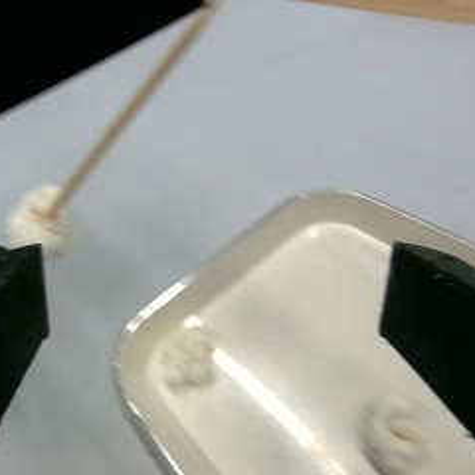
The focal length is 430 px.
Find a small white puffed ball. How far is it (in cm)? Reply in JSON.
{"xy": [392, 420], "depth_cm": 15.5}
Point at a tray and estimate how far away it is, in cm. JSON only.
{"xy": [256, 367], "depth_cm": 18.3}
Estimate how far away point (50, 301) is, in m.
0.243
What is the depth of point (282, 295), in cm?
20.5
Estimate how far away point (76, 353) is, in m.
0.214
